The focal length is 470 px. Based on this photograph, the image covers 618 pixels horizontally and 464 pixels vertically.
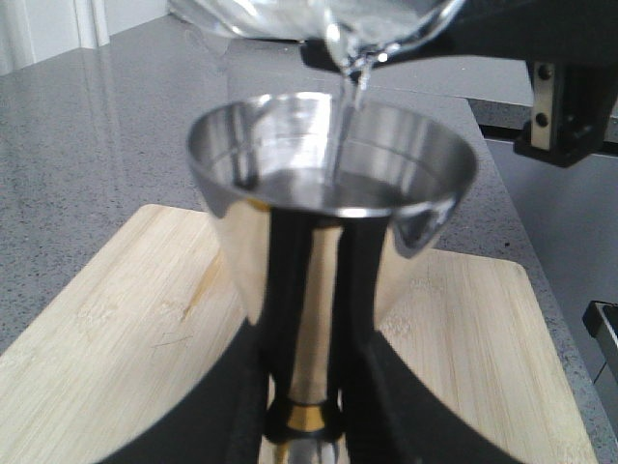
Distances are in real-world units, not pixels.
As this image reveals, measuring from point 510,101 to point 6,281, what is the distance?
70.7 centimetres

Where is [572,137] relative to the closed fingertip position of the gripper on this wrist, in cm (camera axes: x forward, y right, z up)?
(3.0, 8.0, 5.6)

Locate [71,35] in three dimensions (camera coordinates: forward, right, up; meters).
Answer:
(0.760, -0.375, 0.280)

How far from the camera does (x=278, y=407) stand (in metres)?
0.097

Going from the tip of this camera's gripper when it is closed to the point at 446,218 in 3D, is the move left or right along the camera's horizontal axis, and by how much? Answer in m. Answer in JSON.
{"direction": "right", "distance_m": 0.022}

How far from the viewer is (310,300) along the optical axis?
0.241 ft

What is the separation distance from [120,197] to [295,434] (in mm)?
345

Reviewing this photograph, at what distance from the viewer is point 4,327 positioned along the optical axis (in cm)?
27.0

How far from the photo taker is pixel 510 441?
0.217 m

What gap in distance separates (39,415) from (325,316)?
0.625 feet

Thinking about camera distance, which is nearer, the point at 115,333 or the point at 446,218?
the point at 446,218

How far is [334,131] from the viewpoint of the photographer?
0.334 feet

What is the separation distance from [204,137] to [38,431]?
0.182 metres

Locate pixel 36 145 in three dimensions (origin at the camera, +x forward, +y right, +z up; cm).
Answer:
(46.7, -26.5, 6.5)

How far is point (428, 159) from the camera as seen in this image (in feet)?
0.311

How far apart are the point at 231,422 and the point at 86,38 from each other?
0.853 meters

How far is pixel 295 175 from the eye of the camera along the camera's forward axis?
0.338 feet

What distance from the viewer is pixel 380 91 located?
2.410ft

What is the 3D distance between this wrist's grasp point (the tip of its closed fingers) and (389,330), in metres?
0.163

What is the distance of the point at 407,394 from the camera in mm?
79

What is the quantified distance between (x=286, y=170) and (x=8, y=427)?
0.607 ft

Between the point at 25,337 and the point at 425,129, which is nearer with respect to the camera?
the point at 425,129

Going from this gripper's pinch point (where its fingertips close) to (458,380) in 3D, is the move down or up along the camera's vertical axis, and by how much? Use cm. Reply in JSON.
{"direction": "down", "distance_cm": 5.2}

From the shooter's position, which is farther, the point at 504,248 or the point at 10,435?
the point at 504,248

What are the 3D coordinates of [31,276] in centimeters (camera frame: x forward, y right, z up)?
(30.7, -17.8, -4.1)

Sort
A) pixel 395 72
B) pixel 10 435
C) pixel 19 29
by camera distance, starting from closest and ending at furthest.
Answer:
pixel 10 435 < pixel 19 29 < pixel 395 72

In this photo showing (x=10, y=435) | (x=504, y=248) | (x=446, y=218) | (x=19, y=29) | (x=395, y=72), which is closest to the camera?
(x=446, y=218)
